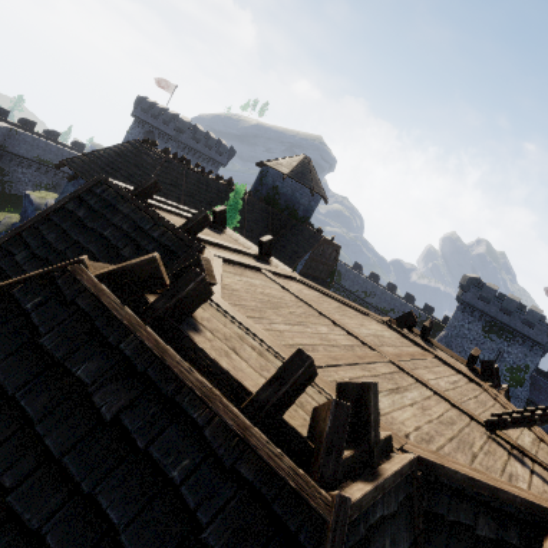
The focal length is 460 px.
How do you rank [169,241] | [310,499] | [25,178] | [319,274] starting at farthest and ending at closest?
1. [25,178]
2. [319,274]
3. [169,241]
4. [310,499]

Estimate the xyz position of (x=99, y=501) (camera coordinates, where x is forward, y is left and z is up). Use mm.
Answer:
(2932, 977, -1290)

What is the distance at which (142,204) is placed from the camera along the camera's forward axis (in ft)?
27.3

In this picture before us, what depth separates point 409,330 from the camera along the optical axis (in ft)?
35.9

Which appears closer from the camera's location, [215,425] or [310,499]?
[310,499]

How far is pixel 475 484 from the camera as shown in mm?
3967

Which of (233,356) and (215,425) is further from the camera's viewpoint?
(233,356)

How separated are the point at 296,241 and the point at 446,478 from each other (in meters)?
30.4

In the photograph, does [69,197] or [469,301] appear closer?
[69,197]

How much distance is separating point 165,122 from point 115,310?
6502 cm

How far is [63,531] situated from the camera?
289 cm

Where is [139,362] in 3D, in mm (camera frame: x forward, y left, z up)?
(3450, 915, -598)

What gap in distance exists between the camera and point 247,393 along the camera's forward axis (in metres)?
3.29

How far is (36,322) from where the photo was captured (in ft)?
12.7

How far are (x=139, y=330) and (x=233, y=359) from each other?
31.9 inches

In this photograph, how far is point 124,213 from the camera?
8.32m

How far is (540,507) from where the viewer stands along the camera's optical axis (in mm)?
4119

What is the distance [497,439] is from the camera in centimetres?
581

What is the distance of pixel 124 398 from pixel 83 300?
99cm

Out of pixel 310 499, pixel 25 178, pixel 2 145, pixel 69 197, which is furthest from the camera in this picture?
pixel 25 178

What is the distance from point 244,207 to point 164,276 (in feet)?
93.3

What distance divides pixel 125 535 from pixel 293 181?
33.4 m

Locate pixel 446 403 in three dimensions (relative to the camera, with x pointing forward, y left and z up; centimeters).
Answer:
(625, -241, -178)
